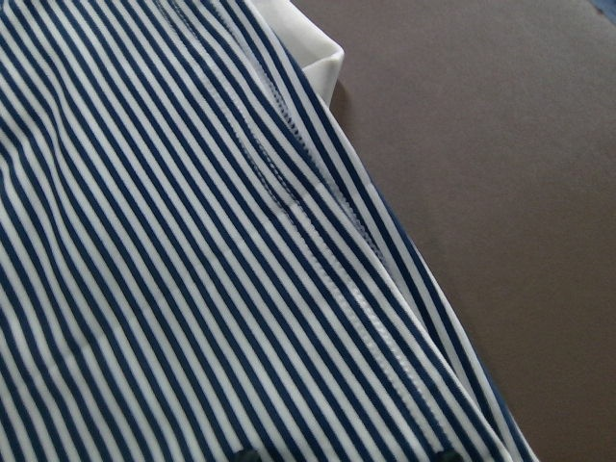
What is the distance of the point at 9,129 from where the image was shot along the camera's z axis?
18.8cm

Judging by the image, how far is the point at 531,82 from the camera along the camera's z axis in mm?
196

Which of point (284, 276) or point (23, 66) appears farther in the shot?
point (23, 66)

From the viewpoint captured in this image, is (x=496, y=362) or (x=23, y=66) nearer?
(x=496, y=362)

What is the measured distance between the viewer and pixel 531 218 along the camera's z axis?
0.584 feet

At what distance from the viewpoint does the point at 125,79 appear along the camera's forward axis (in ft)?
0.62

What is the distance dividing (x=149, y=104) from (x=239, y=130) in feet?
0.13

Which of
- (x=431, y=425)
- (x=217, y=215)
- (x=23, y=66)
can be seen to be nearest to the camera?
(x=431, y=425)

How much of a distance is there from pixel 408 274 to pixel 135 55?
0.490 feet

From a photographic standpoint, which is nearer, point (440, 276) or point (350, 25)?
point (440, 276)

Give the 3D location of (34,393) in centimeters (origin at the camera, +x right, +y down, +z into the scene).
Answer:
(-9.9, 5.9, 15.9)

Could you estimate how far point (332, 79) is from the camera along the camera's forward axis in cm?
18.5

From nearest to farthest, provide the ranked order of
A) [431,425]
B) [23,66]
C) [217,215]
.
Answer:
[431,425]
[217,215]
[23,66]

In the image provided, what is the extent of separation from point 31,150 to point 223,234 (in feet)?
0.30

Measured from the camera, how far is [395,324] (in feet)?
0.53

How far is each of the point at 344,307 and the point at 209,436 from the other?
64mm

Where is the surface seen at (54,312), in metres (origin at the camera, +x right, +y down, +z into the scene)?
(-0.095, 0.031, 0.166)

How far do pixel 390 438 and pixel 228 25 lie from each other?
177 mm

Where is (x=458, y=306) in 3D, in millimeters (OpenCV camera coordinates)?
(56, 29, 168)

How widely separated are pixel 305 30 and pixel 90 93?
0.314 feet

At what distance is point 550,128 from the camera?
189 mm

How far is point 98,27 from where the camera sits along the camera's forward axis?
19.9 centimetres

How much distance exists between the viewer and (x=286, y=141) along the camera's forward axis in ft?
0.57
